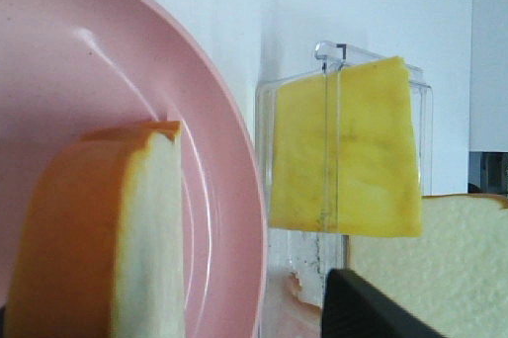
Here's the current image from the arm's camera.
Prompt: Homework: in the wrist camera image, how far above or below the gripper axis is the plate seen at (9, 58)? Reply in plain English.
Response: The vertical component of the plate's offset from the gripper axis, in the wrist image, is 5.2 cm up.

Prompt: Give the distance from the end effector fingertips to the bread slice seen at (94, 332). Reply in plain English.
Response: Straight-line range from the fingertips to the bread slice seen at (94, 332): 5.1 cm.

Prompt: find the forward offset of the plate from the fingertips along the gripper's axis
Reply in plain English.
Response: In the gripper's forward direction, the gap from the tips to the plate measures 6.4 cm.

